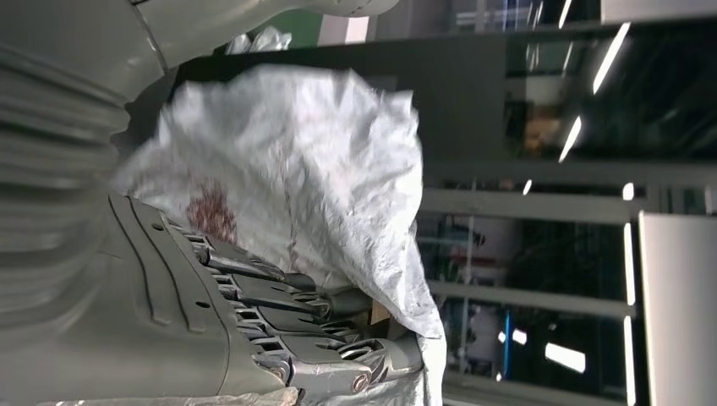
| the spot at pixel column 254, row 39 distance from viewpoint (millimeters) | 601 |
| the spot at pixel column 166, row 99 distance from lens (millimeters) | 443 |
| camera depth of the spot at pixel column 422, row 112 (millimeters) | 338 |
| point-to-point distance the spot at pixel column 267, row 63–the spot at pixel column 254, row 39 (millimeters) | 230 |
